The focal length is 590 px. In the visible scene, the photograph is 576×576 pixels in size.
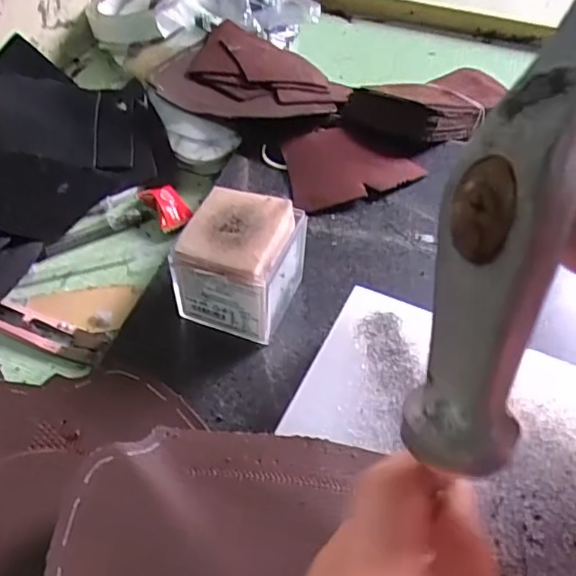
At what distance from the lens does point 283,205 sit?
12.10 inches

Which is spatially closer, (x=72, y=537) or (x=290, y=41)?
(x=72, y=537)

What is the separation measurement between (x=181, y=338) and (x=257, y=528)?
0.424 ft

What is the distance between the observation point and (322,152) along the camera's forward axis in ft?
1.387

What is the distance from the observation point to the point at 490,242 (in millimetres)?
118

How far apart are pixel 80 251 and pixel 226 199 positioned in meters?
0.137

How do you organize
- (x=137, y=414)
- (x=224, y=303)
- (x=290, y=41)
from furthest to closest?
(x=290, y=41) → (x=224, y=303) → (x=137, y=414)

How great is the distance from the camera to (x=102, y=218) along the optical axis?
0.414m

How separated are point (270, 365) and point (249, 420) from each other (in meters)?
0.034

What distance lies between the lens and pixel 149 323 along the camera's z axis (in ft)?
1.088

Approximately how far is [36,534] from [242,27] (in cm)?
43.9

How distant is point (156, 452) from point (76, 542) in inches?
1.75

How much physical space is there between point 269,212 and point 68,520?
0.550 ft

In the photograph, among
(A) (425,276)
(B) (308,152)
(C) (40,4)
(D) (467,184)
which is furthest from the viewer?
(C) (40,4)

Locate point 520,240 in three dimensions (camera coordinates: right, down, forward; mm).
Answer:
(46, -9, 116)

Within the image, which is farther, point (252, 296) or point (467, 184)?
point (252, 296)

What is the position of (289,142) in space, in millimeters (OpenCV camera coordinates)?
(1, -106, 429)

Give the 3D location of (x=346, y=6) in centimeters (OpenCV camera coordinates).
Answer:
(6.2, -29.8, 62.5)

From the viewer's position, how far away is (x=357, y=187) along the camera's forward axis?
15.59 inches

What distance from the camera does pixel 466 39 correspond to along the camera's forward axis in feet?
1.972

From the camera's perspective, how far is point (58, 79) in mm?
470

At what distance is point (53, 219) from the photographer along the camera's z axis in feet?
1.313

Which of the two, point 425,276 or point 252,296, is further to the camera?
point 425,276
